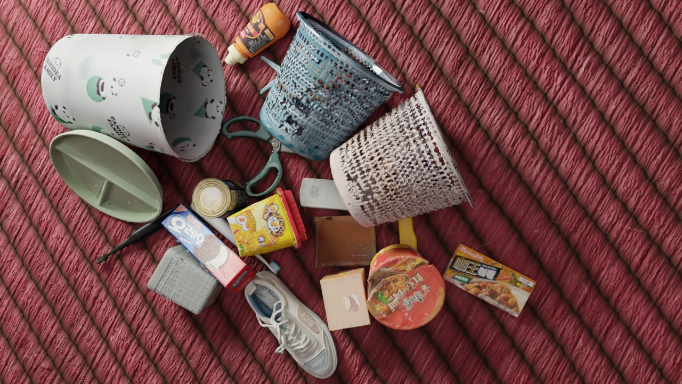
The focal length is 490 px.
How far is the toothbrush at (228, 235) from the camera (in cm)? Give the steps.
Opposite edges: (192, 204), (276, 273)
Real span across the line of sight ≈ 21.7 cm
Span in pixels = sqrt((276 - 192)^2 + (273 - 204)^2) = 109 px
Distance = focal length * real span / span in pixels = 490 * 21.7 / 109 = 97.6 cm
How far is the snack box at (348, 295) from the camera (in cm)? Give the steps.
Opposite edges: (341, 271), (351, 327)
Real span across the line of sight ≈ 10.7 cm
Span in pixels = sqrt((351 - 341)^2 + (327 - 271)^2) = 57 px
Distance = focal length * real span / span in pixels = 490 * 10.7 / 57 = 92.0 cm
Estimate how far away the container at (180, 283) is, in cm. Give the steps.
Opposite edges: (158, 263), (216, 297)
Real span across the line of sight ≈ 13.1 cm
Span in pixels = sqrt((216 - 158)^2 + (297 - 263)^2) = 67 px
Distance = focal length * real span / span in pixels = 490 * 13.1 / 67 = 95.8 cm
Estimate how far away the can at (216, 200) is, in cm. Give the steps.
Opposite edges: (192, 197), (248, 197)
Real span across the line of sight ≈ 10.8 cm
Span in pixels = 248 - 192 = 56 px
Distance = focal length * real span / span in pixels = 490 * 10.8 / 56 = 94.5 cm
